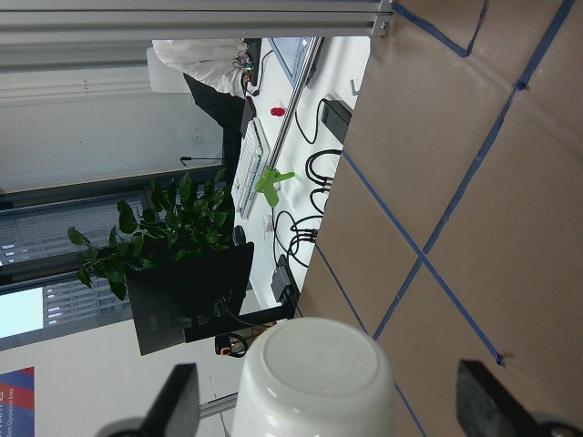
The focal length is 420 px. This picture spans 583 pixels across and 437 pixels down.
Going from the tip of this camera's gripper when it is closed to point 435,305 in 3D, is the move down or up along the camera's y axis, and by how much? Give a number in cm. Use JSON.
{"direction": "down", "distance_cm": 5.9}

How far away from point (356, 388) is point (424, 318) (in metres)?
0.487

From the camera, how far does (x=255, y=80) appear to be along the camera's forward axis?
1.226 meters

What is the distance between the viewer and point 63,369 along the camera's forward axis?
2.413 metres

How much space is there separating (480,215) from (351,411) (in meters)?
0.387

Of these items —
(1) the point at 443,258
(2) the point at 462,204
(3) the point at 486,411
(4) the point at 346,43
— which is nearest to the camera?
(3) the point at 486,411

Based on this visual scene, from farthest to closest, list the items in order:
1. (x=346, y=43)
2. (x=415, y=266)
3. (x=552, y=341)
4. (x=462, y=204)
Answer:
(x=346, y=43), (x=415, y=266), (x=462, y=204), (x=552, y=341)

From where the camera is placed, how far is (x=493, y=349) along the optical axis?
487mm

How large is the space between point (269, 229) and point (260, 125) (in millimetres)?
332

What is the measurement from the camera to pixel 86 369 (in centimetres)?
242.7

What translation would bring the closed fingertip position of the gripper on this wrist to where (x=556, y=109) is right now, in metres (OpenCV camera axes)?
(0.219, -0.153, 0.210)

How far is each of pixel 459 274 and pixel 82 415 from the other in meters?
2.383

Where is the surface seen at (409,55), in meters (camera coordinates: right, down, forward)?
(0.144, -0.203, 0.524)

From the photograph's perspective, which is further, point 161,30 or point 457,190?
point 457,190

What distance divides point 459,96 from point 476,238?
16.1cm

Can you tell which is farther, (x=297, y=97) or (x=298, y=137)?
(x=298, y=137)

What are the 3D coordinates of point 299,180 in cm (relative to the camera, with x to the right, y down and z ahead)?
(1.5, -9.7, 108.6)

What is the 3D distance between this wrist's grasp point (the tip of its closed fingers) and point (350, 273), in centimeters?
62.0

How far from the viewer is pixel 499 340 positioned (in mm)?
477

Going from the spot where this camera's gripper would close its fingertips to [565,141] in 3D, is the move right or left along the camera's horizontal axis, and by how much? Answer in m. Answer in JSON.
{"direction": "right", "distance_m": 0.225}

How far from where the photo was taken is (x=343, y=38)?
2.582ft

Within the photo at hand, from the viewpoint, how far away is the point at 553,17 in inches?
14.06

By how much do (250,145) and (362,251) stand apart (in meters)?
0.706

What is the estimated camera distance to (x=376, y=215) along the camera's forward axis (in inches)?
25.89

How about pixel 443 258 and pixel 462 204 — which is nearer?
pixel 462 204

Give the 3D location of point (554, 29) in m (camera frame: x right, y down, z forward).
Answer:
(0.223, -0.161, 0.359)

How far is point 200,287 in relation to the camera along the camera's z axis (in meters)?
1.117
